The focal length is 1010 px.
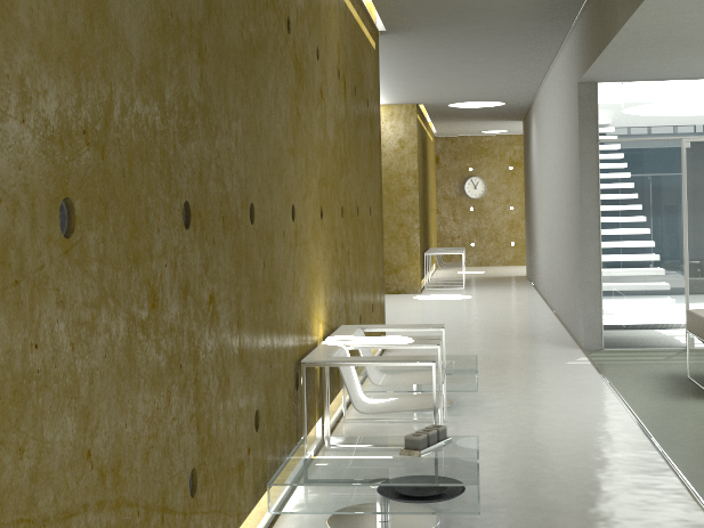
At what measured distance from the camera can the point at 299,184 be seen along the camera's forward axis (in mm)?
5596

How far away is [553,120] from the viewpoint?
13.1 m

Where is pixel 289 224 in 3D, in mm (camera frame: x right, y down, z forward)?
(-325, -209, 5271)

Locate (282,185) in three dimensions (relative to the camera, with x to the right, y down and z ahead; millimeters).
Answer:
(-350, -398, 5102)

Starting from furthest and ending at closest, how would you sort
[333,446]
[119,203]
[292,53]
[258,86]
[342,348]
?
[342,348], [292,53], [333,446], [258,86], [119,203]

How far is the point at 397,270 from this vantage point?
17.6 meters

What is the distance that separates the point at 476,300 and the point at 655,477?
1063cm

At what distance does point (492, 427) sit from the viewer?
6738mm

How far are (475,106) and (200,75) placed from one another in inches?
592

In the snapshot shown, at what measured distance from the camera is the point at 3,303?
6.88 feet

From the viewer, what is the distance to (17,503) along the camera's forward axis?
216 cm

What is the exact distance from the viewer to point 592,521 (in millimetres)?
4673

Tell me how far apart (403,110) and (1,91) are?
51.1 feet

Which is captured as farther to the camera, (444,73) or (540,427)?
(444,73)

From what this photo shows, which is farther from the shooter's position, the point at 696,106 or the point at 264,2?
the point at 696,106

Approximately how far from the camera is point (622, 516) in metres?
4.74

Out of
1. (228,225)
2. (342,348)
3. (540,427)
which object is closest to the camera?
(228,225)

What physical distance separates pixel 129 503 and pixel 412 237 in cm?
1479

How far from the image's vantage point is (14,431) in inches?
84.4

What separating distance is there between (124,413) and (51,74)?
97 centimetres

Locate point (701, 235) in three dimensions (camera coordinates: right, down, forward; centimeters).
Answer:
(347, -28, 996)

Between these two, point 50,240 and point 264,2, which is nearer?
point 50,240

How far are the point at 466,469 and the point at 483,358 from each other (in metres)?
5.35
